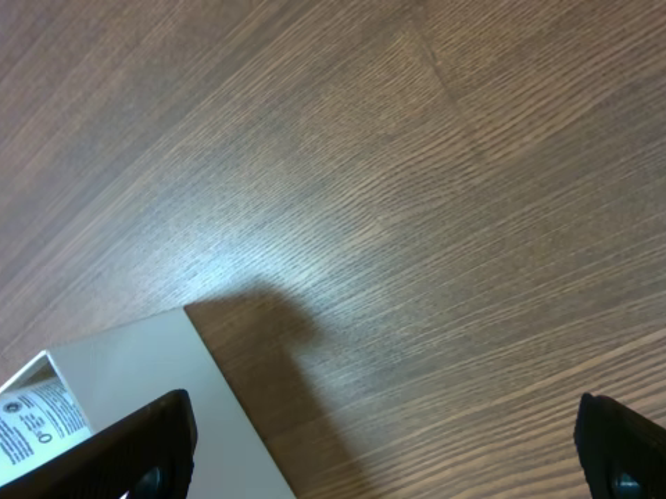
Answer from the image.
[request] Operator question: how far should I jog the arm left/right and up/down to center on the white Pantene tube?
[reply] Left: 20.4 centimeters; down: 11.8 centimeters.
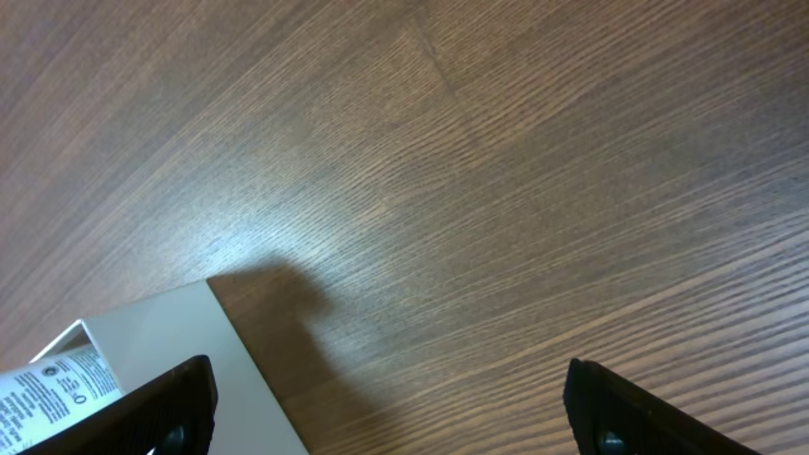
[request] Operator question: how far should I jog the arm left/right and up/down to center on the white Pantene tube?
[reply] Left: 20.3 centimeters; down: 11.8 centimeters.
